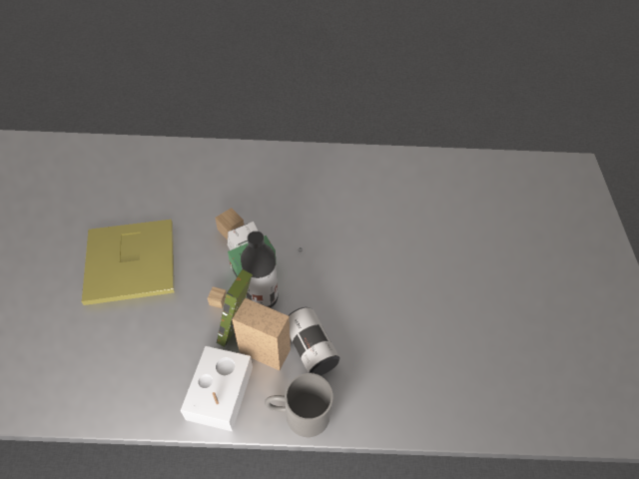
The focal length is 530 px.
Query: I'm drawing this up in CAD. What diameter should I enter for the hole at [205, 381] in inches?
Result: around 1.0 in
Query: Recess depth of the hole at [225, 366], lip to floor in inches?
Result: around 0.5 in
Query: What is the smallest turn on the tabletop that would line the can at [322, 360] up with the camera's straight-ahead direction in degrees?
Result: around 29 deg
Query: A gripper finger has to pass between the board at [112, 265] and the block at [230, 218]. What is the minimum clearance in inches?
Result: around 4.0 in
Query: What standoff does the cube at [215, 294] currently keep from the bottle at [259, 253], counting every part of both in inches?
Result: around 1.6 in
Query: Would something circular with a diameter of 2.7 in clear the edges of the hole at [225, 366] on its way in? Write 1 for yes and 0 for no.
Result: 0
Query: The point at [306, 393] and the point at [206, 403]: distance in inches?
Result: around 7.3 in
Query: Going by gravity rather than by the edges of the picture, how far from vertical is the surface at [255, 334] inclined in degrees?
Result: around 1 deg
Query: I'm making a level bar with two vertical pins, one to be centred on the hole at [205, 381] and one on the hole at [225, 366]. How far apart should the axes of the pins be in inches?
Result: around 1.7 in
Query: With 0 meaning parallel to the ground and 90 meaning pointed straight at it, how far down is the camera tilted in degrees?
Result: around 54 deg
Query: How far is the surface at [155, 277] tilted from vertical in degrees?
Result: around 90 deg
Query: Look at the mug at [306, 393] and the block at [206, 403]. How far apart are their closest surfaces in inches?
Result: around 2.0 in
